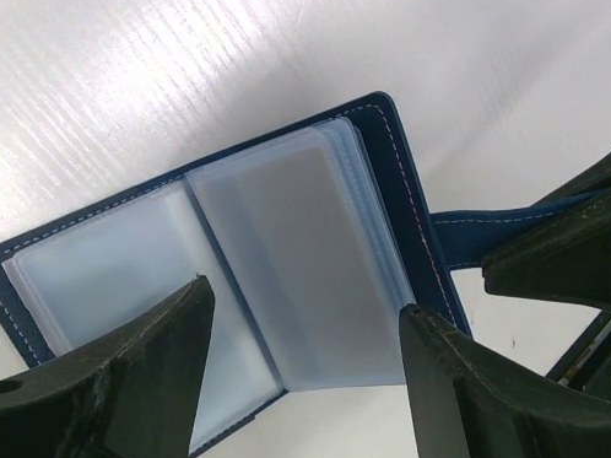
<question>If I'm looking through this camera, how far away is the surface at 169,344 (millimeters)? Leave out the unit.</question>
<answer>118</answer>
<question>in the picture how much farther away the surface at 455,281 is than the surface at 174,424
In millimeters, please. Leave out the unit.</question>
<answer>118</answer>
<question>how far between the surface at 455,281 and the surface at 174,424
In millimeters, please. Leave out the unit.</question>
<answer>162</answer>
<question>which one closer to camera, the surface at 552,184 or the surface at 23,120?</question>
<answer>surface at 23,120</answer>
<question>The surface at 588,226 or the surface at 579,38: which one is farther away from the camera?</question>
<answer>surface at 579,38</answer>
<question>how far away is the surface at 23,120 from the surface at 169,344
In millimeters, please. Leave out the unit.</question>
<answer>95</answer>
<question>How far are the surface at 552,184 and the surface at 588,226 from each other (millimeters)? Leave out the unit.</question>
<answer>160</answer>
